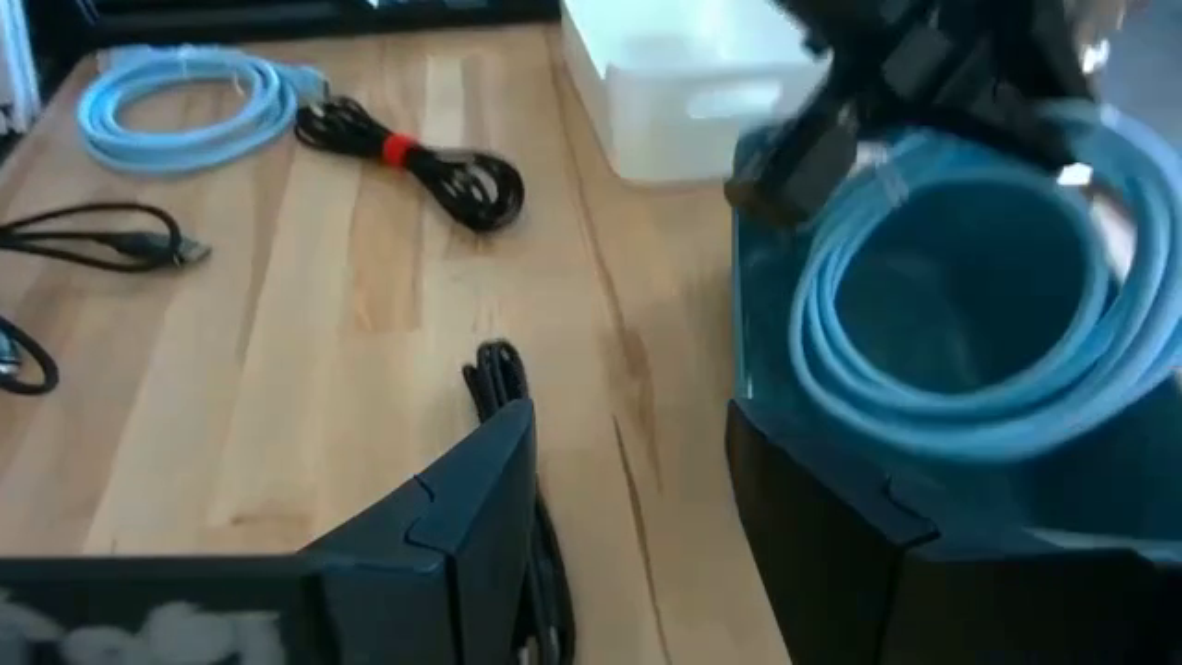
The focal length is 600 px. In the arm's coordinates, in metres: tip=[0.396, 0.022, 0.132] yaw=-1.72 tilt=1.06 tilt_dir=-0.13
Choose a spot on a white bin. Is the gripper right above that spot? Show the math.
White bin: at (684, 74)
Where the gripper would land: (634, 634)
Gap right in the image ≈ 0.039 m
Gap up in the image ≈ 0.254 m
Image right, in the arm's axes = (cos(yaw), sin(yaw)) = (cos(-1.72), sin(-1.72)) = (-0.149, -0.989)
Image up, in the arm's axes = (-sin(yaw), cos(yaw)) = (0.989, -0.149)
Move = gap right × image right + gap up × image up = 0.039 × (-0.149, -0.989) + 0.254 × (0.989, -0.149) = (0.245, -0.076) m
New position = tip + move = (0.396, 0.022) + (0.245, -0.076) = (0.641, -0.054) m
Length of the move = √(0.245² + (-0.076)²) = 0.257 m
Lined up (within 0.02 m)? 0.257 ≥ 0.02, so no
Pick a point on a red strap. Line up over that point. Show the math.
Red strap: at (396, 145)
Where the gripper would land: (634, 634)
Gap right in the image ≈ -0.137 m
Gap up in the image ≈ 0.280 m
Image right, in the arm's axes = (cos(yaw), sin(yaw)) = (cos(-1.72), sin(-1.72)) = (-0.149, -0.989)
Image up, in the arm's axes = (-sin(yaw), cos(yaw)) = (0.989, -0.149)
Move = gap right × image right + gap up × image up = -0.137 × (-0.149, -0.989) + 0.280 × (0.989, -0.149) = (0.297, 0.094) m
New position = tip + move = (0.396, 0.022) + (0.297, 0.094) = (0.693, 0.116) m
Length of the move = √(0.297² + 0.094²) = 0.312 m
Lined up before the move (within 0.02 m)? 0.312 ≥ 0.02, so no
